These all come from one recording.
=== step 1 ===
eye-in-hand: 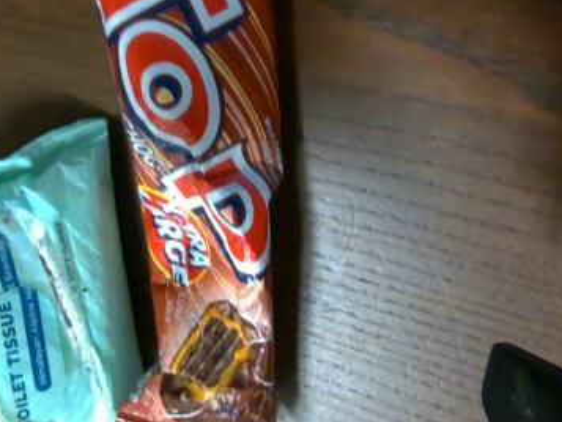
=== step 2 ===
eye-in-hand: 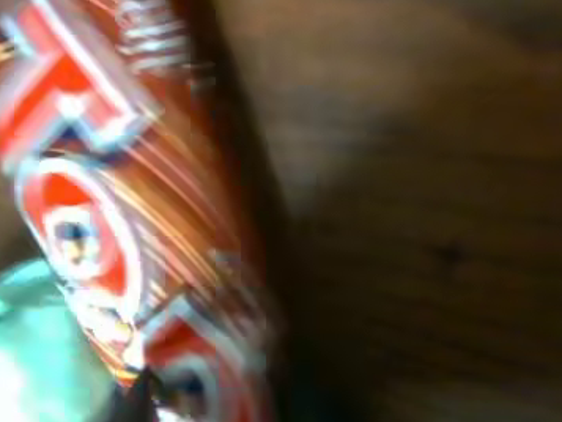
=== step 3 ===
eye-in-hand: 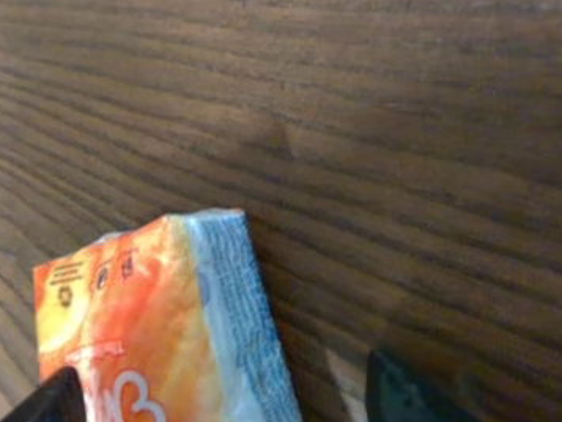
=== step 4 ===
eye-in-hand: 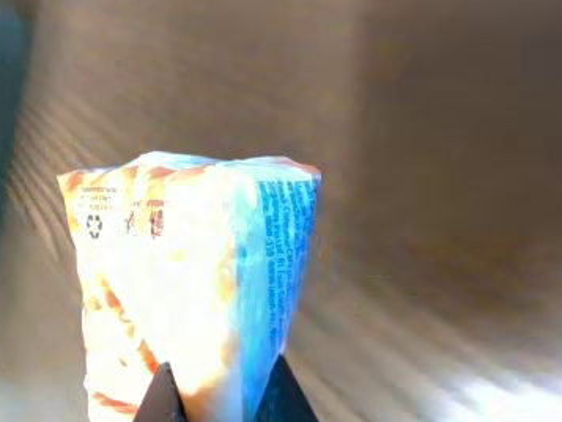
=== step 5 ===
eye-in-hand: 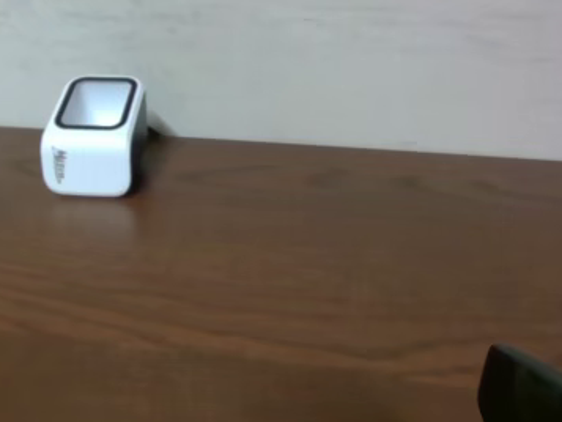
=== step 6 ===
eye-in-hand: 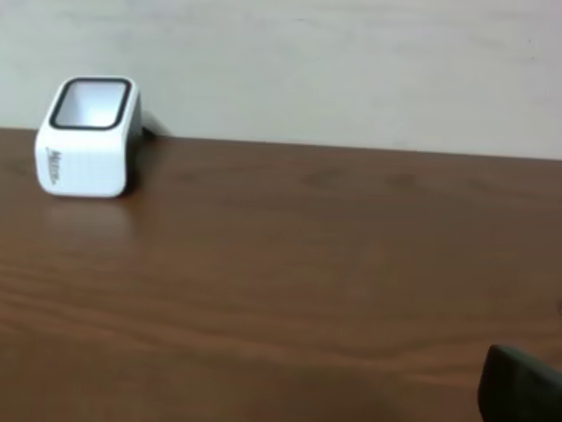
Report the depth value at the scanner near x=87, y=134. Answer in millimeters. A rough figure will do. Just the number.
461
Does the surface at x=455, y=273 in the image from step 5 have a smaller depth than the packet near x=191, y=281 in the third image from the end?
no
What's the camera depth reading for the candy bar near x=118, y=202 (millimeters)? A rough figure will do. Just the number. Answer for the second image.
79
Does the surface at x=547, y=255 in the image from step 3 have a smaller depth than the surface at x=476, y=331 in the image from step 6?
yes
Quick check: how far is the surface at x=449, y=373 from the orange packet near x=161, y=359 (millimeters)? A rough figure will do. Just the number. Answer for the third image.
51
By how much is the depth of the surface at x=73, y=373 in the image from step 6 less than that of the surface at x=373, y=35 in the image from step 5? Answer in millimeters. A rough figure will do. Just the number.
263
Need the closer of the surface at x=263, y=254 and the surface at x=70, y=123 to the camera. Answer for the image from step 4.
surface at x=263, y=254
